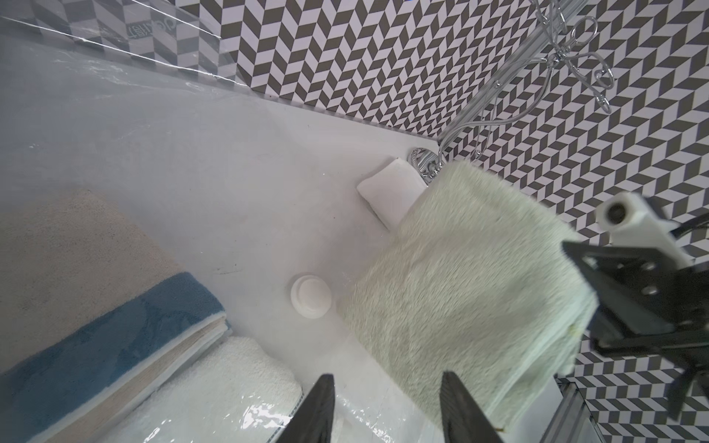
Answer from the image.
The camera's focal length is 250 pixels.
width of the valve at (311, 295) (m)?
0.059 m.

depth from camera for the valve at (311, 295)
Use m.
0.339 m.

